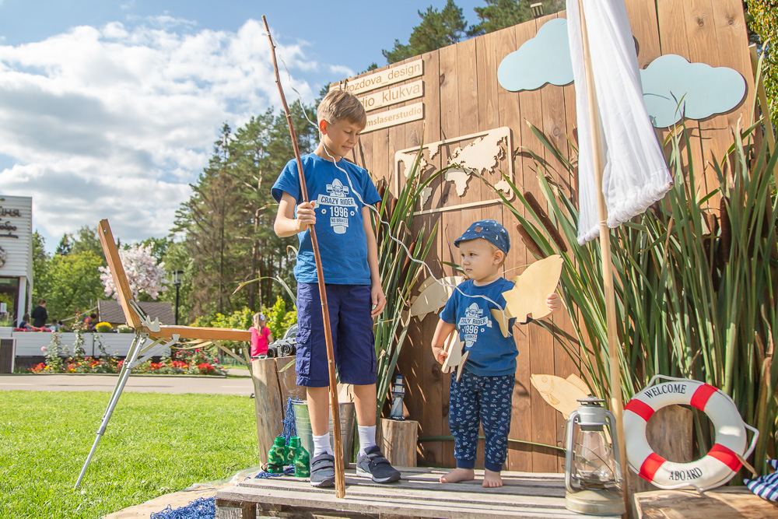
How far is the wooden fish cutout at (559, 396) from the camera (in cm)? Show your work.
Opposite edges: (532, 374), (573, 411)
Real size ≈ 24.2 cm
Size in the image = √((573 - 532)² + (411 - 374)²) = 55 px
Focal length ≈ 510 px
Depth = focal length · real size / size in the image = 510 · 24.2 / 55 = 224.4 cm
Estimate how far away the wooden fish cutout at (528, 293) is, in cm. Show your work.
Opposite edges: (536, 261), (535, 319)
Real size ≈ 20.8 cm
Size in the image = √((536 - 535)² + (319 - 261)²) = 58 px
Depth = focal length · real size / size in the image = 510 · 20.8 / 58 = 182.9 cm
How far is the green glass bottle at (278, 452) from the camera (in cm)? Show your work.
Opposite edges: (279, 435), (275, 473)
Real size ≈ 15.2 cm
Size in the image = √((279 - 275)² + (473 - 435)²) = 38 px
Depth = focal length · real size / size in the image = 510 · 15.2 / 38 = 204.0 cm
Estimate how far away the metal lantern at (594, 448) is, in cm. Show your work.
Opposite edges: (592, 396), (595, 514)
Real size ≈ 34.6 cm
Size in the image = √((595 - 592)² + (514 - 396)²) = 118 px
Depth = focal length · real size / size in the image = 510 · 34.6 / 118 = 149.5 cm
